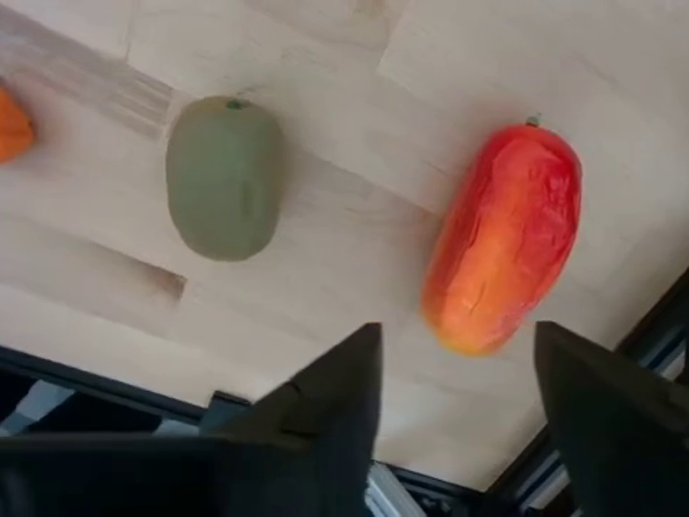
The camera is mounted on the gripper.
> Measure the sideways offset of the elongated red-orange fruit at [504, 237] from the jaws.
2.8 cm to the right
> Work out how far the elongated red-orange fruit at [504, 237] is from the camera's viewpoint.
19.3 cm
